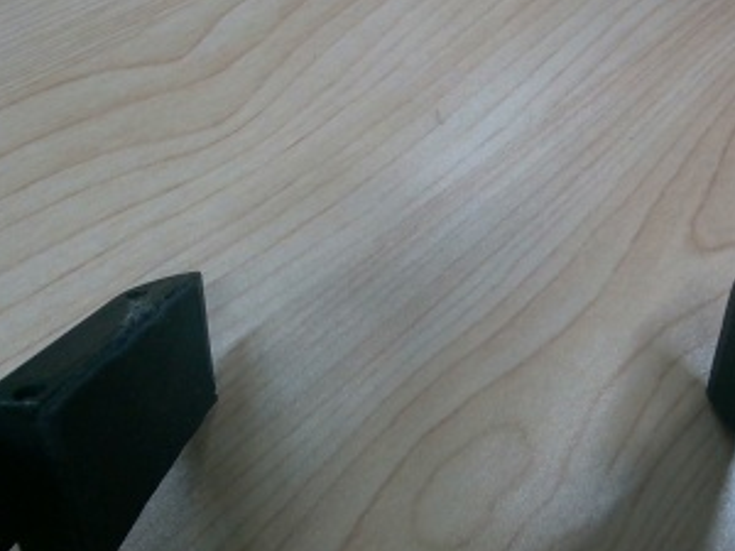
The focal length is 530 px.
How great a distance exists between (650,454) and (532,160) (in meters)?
0.065

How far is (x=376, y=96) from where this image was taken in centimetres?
12.8

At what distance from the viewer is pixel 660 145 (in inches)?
4.58

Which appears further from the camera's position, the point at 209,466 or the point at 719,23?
the point at 719,23

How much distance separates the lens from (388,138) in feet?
0.401

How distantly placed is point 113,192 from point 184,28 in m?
0.051

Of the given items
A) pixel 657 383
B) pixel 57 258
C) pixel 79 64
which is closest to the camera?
pixel 657 383

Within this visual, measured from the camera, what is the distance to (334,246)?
0.366 ft

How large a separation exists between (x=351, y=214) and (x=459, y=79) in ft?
0.149

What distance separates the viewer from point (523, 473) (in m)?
0.089

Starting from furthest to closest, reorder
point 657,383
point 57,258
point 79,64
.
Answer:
point 79,64 > point 57,258 > point 657,383

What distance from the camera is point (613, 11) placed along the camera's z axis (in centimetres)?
13.5

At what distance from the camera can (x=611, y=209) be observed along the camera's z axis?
0.110 m

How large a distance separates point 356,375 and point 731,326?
0.064 metres

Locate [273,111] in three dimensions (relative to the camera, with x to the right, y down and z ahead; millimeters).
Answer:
(-22, -39, 128)

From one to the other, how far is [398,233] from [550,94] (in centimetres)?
5.3

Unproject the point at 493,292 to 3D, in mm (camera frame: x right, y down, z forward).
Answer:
(25, 3, 104)

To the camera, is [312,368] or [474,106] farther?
[474,106]

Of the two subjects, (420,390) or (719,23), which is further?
(719,23)

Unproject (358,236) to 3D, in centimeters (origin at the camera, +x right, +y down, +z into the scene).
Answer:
(-0.2, -0.8, 11.2)

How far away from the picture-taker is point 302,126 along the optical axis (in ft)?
0.412

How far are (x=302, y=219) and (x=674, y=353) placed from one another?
0.079m

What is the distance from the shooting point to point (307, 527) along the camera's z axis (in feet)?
0.292
